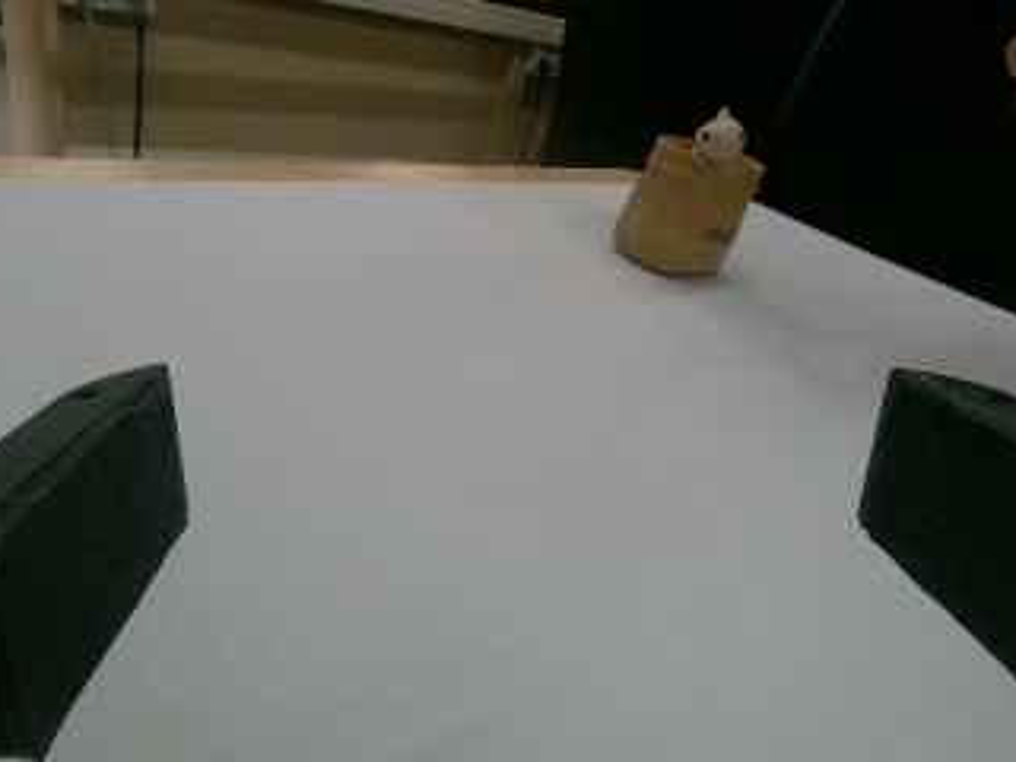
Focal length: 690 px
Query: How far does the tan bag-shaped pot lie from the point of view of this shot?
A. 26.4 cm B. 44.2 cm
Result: B.
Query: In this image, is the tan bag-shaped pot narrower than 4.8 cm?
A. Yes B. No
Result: B.
